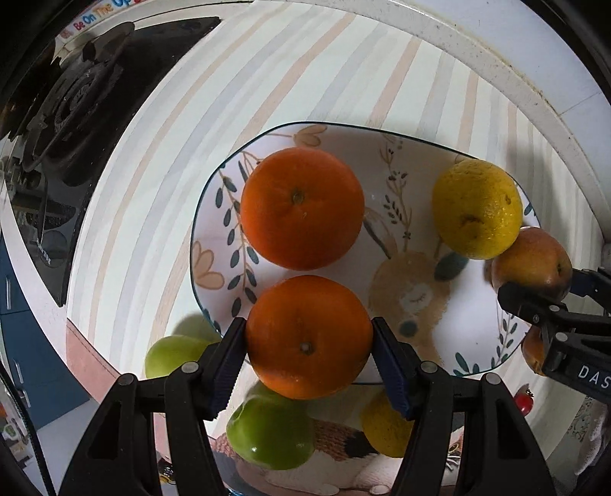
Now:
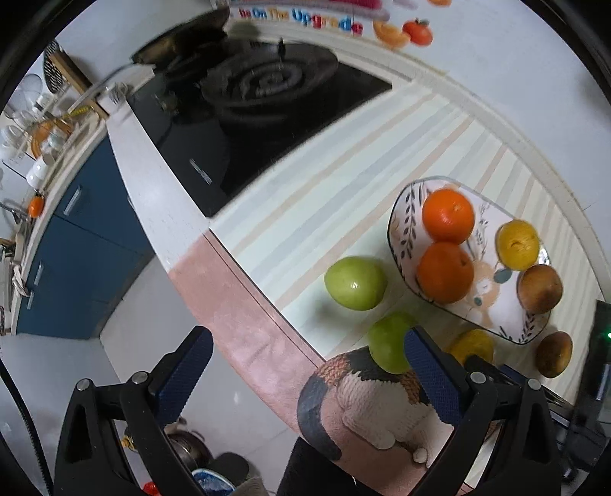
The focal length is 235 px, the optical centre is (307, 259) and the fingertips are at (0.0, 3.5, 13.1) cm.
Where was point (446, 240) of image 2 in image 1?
[303, 267]
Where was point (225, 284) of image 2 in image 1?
[99, 373]
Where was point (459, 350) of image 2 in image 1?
[373, 426]
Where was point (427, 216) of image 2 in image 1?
[250, 231]
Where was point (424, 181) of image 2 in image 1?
[245, 150]
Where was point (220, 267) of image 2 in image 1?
[90, 358]
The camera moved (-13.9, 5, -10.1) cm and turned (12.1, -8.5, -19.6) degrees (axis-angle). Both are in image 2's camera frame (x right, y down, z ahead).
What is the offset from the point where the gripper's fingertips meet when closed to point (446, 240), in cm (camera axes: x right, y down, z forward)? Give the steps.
Same point in image 1: (303, 267)
Lens distortion: too large to triangulate
Depth ≈ 21.5 cm
Right of the camera ≈ 14.7 cm
Down from the camera ≈ -2.0 cm
Offset = (right, down, depth) - fingertips = (14.7, -2.0, 21.5) - (0.0, 3.5, 13.1) = (14.7, -5.5, 8.4) cm
Would closing now pinch that exact spot? no
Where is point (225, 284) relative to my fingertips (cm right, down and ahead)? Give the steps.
Same point in image 1: (99, 373)
Lens distortion: too large to triangulate
Depth ≈ 27.0 cm
Right of the camera ≈ -9.9 cm
Down from the camera ≈ 3.0 cm
Offset = (right, down, depth) - fingertips = (-9.9, 3.0, 27.0) - (0.0, 3.5, 13.1) = (-9.9, -0.5, 13.9) cm
Would closing now pinch that exact spot? no
